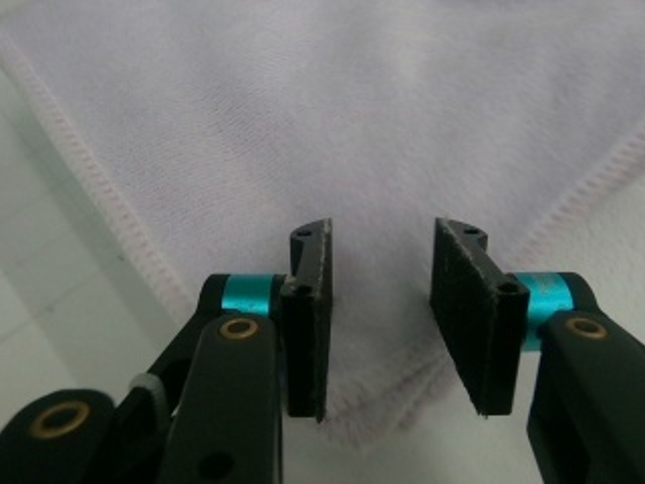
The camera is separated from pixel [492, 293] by 0.07 m.
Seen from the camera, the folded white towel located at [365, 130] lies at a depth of 0.16 m.
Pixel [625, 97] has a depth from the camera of 0.15 m.
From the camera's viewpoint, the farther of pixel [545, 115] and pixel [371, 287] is pixel [545, 115].
